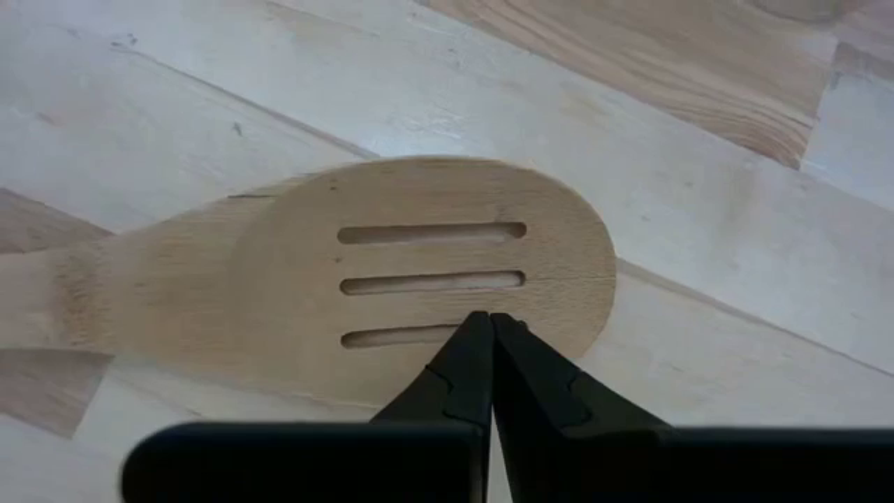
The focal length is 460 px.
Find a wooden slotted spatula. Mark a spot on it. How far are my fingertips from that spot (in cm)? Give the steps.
Where the fingertips would meet: at (492, 330), depth ~ 10.9 cm
Wooden slotted spatula: at (299, 288), depth ~ 10.4 cm
Forward = object depth - fingertip depth = 10.4 - 10.9 = -0.5 cm
Right of the fingertips ~ -4.4 cm
Down from the fingertips ~ -1.0 cm
Straight-line distance = sqrt(forward**2 + right**2 + down**2) = sqrt((-0.5)**2 + (-4.4)**2 + (-1.0)**2) = 4.5 cm
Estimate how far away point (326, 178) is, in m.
0.105
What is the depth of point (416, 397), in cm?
6.6
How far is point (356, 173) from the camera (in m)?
0.106
